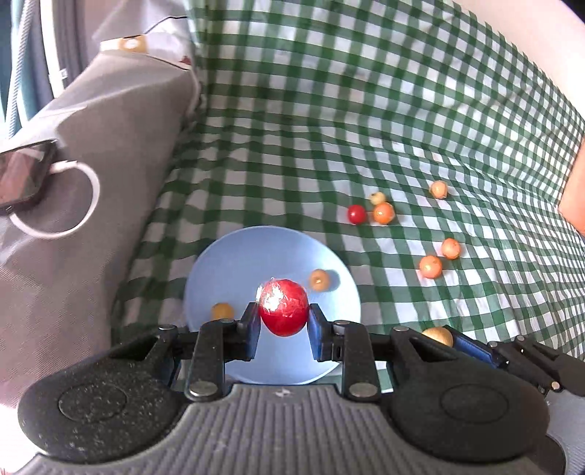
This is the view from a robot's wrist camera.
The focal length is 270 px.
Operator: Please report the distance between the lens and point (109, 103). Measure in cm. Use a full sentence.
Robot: Seen from the camera, point (109, 103) lies at a depth of 22.5 centimetres.
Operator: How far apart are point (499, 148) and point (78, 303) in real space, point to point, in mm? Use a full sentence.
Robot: The estimated distance from point (78, 303) to point (499, 148) is 948 millimetres.
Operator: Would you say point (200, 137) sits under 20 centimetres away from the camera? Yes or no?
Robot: No
